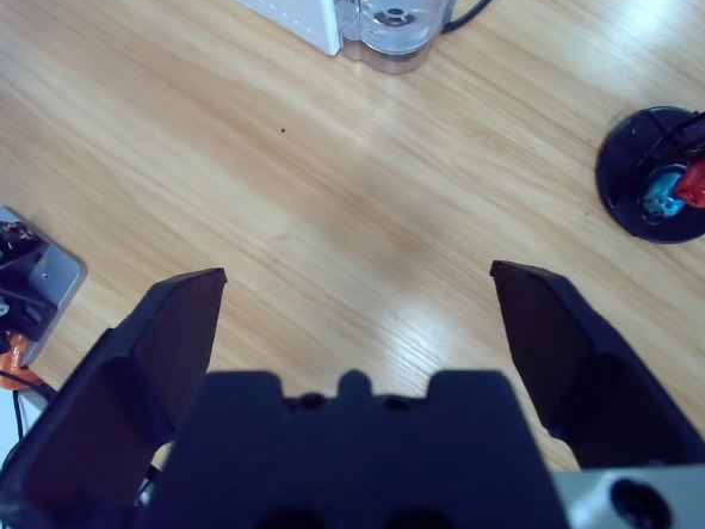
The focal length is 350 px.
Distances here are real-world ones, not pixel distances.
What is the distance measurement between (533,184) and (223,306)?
27.9 cm

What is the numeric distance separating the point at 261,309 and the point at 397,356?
12.2 centimetres

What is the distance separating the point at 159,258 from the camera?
1.018 ft

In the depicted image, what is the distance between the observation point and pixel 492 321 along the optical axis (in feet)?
0.947

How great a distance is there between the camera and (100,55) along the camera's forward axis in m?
0.328

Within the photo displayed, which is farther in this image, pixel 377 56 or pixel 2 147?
pixel 2 147

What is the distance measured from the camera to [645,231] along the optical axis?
278 mm

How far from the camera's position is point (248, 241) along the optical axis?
1.006 ft

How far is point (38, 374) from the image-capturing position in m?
0.309

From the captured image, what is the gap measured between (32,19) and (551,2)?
18.67 inches

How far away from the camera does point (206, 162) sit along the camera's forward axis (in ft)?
1.031

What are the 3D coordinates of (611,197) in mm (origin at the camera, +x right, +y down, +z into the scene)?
(206, -53, 283)

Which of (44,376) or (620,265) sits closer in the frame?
(620,265)

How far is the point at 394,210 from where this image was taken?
301 mm

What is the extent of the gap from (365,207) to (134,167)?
0.208m

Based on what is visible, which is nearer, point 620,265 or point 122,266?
point 620,265

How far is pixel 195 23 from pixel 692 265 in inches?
18.46

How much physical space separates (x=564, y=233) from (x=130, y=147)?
37.9 cm

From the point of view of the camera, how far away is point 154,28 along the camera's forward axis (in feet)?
1.073

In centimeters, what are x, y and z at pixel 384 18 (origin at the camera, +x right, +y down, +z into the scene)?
(2.2, -16.8, 25.3)

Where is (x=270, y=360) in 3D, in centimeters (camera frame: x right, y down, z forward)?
(-7.0, 8.1, 29.7)
